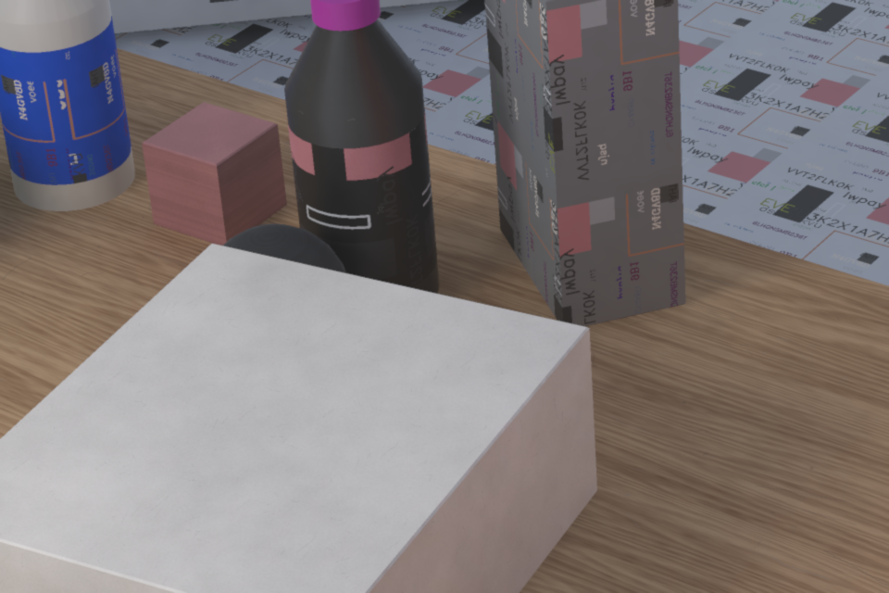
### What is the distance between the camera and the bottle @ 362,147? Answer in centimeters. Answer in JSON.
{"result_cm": 118.0}

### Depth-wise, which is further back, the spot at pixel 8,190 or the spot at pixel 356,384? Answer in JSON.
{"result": "spot at pixel 8,190"}

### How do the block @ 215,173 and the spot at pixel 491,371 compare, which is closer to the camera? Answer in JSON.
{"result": "spot at pixel 491,371"}

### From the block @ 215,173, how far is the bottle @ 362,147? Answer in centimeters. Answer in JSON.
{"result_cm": 11.8}

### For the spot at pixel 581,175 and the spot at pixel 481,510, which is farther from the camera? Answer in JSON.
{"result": "spot at pixel 581,175"}

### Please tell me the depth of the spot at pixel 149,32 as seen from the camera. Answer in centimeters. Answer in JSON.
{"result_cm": 319.2}

